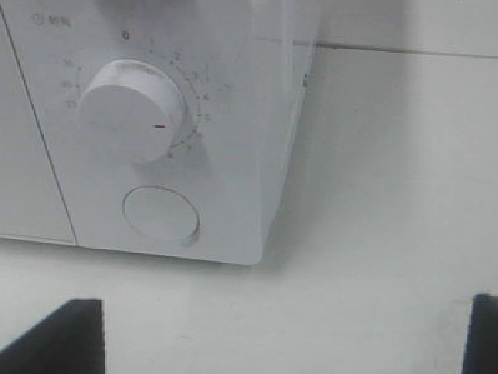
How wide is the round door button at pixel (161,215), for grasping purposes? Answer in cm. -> Roughly 3.5 centimeters
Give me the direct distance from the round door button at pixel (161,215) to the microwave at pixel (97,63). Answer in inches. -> Roughly 3.2 inches
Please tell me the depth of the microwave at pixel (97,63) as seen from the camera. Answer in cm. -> Roughly 23.6 centimeters
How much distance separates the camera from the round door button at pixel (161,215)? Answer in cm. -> Roughly 28.7 centimeters
